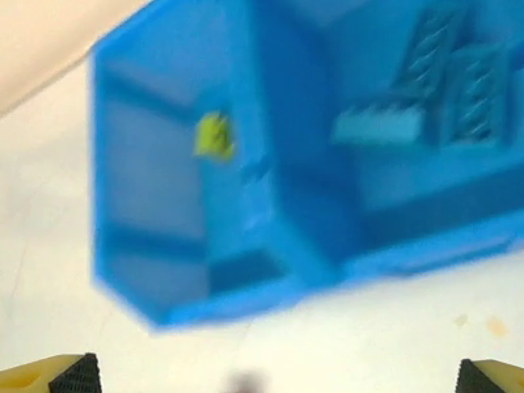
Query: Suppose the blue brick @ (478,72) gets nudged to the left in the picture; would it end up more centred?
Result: Yes.
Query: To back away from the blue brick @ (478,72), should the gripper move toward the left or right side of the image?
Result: Left.
